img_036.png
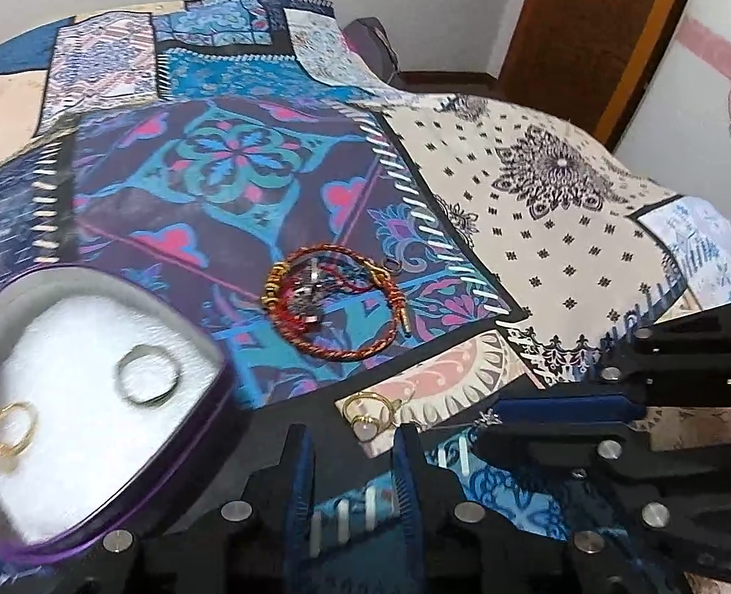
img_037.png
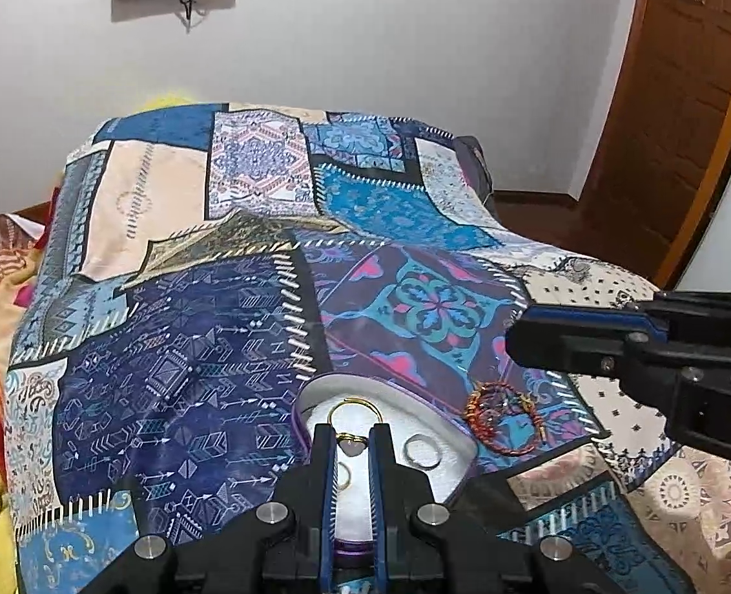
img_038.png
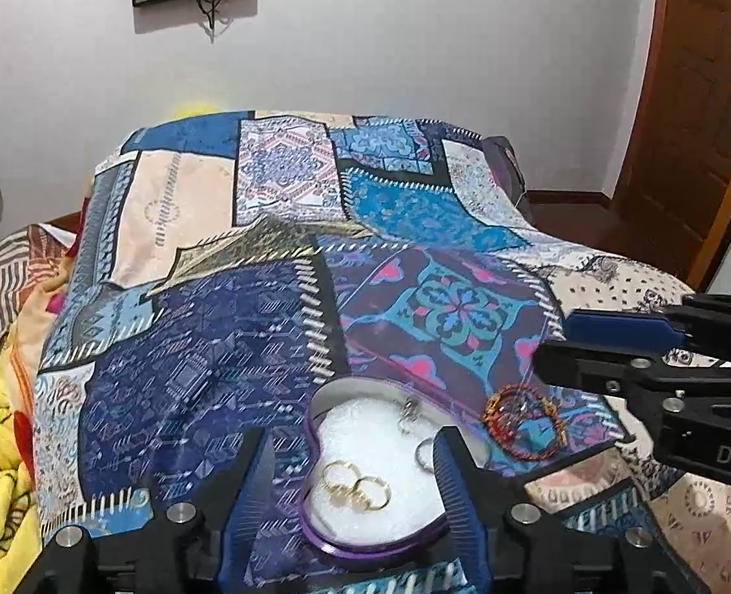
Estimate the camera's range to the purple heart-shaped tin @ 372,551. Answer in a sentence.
By my estimate, the purple heart-shaped tin @ 372,551 is 0.147 m from the camera.
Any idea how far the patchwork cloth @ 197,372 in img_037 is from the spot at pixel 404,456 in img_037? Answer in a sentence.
The distance separating the patchwork cloth @ 197,372 in img_037 and the spot at pixel 404,456 in img_037 is roughly 0.136 m.
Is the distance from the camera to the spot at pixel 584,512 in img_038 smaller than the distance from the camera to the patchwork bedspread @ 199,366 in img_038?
Yes.
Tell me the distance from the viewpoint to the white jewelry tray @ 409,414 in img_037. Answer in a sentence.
The distance between the lens and the white jewelry tray @ 409,414 in img_037 is 0.215 m.
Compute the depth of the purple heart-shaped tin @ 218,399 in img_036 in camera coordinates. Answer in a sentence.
The purple heart-shaped tin @ 218,399 in img_036 has a depth from the camera of 0.102 m.
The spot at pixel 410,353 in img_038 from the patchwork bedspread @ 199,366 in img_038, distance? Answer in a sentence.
In the real scene, the spot at pixel 410,353 in img_038 and the patchwork bedspread @ 199,366 in img_038 are separated by 0.146 m, point to point.
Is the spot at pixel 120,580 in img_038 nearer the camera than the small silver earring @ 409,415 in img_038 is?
Yes.
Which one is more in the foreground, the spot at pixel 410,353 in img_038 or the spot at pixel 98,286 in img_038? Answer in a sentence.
In the depth comparison of the spot at pixel 410,353 in img_038 and the spot at pixel 98,286 in img_038, the closer one is the spot at pixel 410,353 in img_038.
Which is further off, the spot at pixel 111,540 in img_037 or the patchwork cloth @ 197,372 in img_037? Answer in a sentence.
Of the spot at pixel 111,540 in img_037 and the patchwork cloth @ 197,372 in img_037, the one farther from the camera is the patchwork cloth @ 197,372 in img_037.
